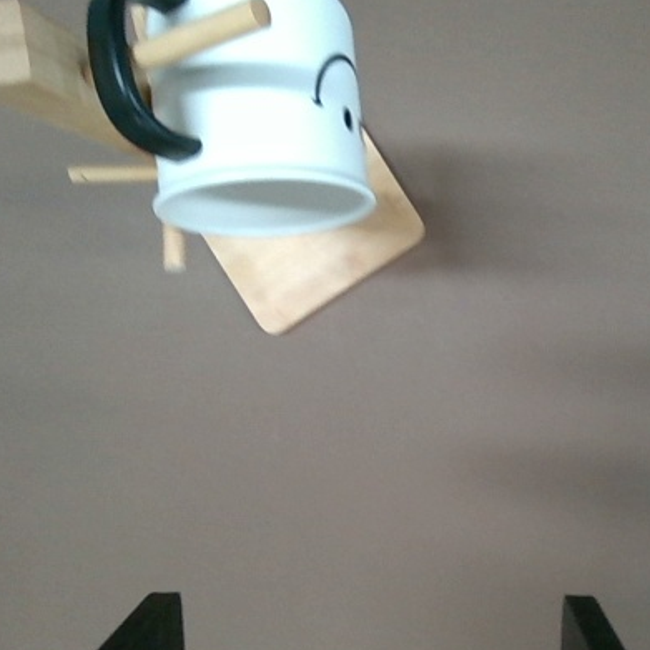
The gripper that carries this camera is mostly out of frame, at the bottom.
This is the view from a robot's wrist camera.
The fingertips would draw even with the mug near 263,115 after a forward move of 92 millimeters.
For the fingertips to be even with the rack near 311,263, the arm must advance 381 millimeters.
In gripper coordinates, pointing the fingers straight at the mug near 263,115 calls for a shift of 46 millimeters left and 157 millimeters up.
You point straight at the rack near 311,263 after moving 74 millimeters left and 131 millimeters up.
